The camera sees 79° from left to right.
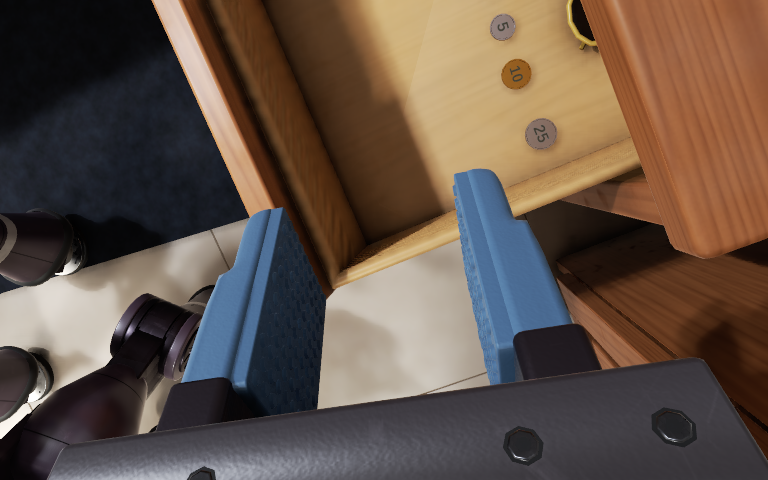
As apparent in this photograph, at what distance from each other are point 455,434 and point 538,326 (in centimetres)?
2.6

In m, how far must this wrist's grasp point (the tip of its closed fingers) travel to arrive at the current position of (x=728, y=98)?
0.183

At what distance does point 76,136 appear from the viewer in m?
0.818

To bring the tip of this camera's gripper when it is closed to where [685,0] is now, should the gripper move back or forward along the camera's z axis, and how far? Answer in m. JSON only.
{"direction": "forward", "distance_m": 0.074}

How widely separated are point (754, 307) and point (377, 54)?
0.391m

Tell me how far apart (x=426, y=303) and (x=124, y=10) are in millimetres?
698

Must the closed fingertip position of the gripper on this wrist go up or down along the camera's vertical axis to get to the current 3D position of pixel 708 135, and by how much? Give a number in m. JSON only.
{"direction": "up", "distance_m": 0.048}

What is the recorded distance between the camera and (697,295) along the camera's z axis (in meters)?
0.444

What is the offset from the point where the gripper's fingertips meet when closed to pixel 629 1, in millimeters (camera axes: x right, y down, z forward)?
(109, -106, 76)

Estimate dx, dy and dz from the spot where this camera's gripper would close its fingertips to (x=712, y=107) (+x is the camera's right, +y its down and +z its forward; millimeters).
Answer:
(147, -60, 78)

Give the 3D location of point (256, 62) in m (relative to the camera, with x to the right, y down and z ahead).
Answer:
(-0.096, -0.134, 0.354)

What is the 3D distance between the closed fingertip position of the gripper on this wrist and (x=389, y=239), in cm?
30.8

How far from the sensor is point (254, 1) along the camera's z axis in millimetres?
423

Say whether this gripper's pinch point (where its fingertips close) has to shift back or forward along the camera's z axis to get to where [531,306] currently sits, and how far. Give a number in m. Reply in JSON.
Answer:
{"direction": "back", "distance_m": 0.051}

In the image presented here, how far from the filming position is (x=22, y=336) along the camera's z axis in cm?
89.6

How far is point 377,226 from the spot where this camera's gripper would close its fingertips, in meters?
0.339

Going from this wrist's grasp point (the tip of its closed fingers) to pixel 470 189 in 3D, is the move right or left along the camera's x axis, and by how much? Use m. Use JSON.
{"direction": "right", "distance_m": 0.021}

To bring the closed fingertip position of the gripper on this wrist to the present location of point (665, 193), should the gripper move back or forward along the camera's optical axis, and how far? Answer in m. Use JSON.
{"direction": "forward", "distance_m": 0.098}

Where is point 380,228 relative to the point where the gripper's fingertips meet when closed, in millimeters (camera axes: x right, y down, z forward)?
(-3, -12, 338)

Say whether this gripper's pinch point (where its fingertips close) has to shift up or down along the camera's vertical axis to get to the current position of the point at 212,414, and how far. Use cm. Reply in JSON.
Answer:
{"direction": "down", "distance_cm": 2.8}
